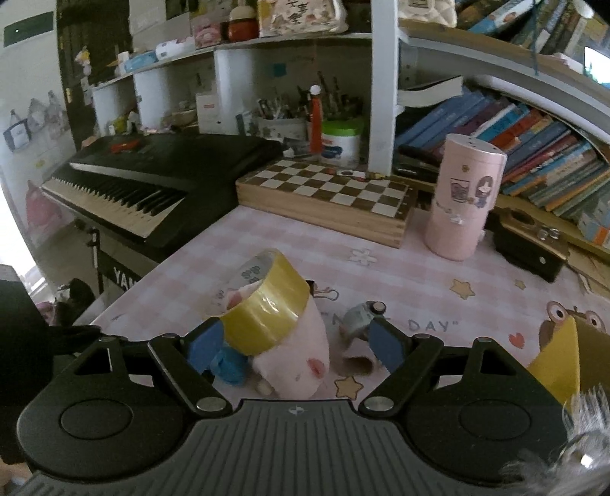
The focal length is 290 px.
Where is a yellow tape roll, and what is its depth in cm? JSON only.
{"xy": [265, 309], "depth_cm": 20.1}
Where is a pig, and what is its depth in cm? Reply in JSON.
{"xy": [294, 355], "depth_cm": 20.4}
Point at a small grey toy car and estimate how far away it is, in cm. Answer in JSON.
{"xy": [358, 321], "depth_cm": 24.8}
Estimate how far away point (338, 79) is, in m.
0.659
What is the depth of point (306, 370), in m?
0.201
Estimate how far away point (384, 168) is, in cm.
48.3
